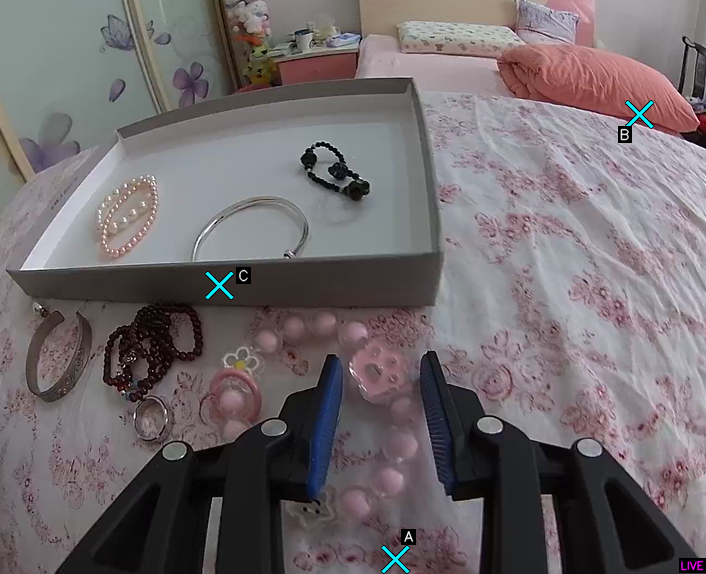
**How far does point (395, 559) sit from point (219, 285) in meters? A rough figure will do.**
0.13 m.

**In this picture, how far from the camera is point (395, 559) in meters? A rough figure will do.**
0.08 m.

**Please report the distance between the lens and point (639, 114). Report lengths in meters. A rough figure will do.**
0.67 m.

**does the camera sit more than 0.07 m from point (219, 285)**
Yes.

